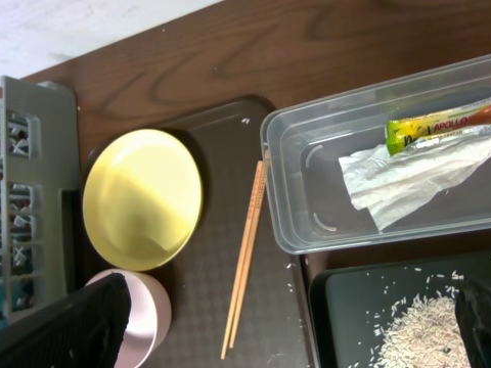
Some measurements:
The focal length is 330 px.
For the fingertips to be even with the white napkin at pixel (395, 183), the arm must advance 9.6 inches.
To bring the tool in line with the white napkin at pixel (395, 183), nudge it right.
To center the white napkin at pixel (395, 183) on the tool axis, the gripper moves 4.3 inches to the right and 2.9 inches down.
